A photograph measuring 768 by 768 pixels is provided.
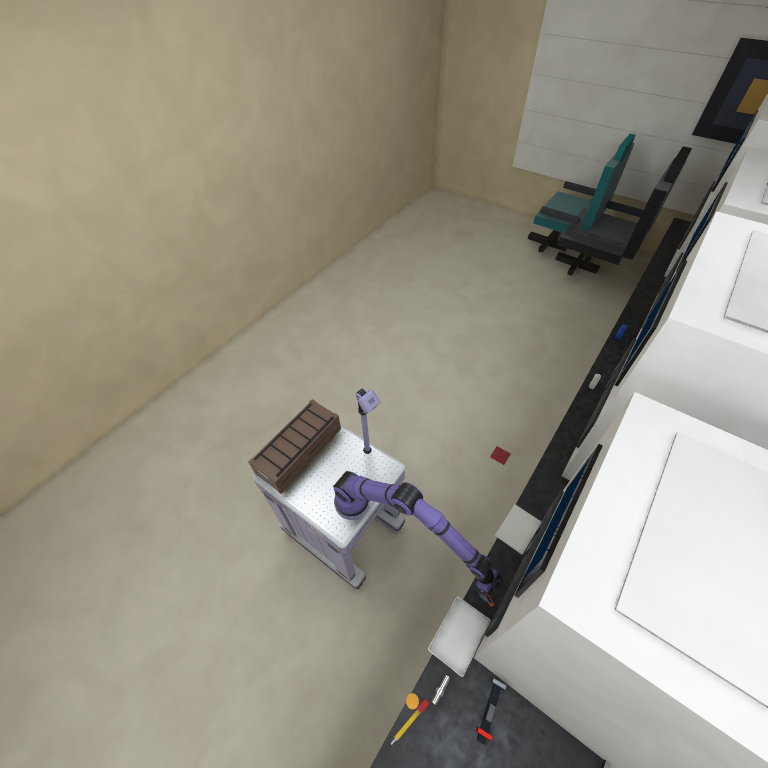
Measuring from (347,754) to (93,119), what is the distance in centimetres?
406.2

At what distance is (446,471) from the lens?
3.409 metres

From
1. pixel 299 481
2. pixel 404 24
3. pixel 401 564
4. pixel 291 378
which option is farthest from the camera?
pixel 404 24

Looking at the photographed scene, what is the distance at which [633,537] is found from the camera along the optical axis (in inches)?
43.74

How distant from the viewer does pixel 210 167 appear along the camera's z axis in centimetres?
337.2

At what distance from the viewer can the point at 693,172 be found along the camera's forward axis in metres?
4.374

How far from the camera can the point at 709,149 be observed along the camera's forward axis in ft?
13.719

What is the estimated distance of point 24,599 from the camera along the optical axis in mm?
2882

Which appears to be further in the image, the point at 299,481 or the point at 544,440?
the point at 544,440

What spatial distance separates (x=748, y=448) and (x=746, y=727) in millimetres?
743

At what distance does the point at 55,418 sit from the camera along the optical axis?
3265 mm

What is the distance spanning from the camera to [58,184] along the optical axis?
2614 millimetres

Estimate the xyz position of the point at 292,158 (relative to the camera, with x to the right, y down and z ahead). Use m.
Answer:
(-0.874, -2.154, 3.999)

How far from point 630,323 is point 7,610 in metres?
4.867

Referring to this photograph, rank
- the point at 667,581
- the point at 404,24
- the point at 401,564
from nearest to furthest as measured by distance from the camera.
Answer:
the point at 667,581 → the point at 401,564 → the point at 404,24

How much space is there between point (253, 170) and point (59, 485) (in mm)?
3114

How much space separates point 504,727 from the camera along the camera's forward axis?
5.646 ft

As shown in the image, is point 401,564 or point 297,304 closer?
point 401,564

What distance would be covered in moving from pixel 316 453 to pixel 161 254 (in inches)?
87.12

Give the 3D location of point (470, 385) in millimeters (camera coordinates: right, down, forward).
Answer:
(818, 14, 3959)

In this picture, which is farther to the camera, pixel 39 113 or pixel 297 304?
pixel 297 304

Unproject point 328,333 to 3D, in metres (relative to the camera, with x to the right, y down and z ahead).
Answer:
(-0.589, -0.536, 4.443)

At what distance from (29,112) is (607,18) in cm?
486.9
